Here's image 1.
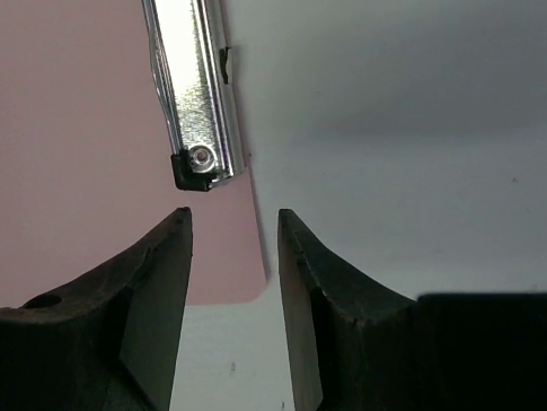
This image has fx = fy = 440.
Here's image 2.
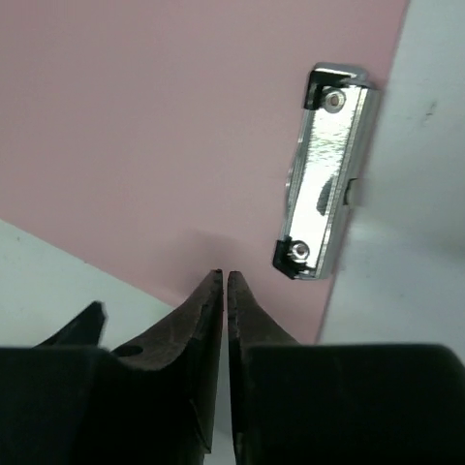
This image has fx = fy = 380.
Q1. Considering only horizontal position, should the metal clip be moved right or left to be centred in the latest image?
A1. left

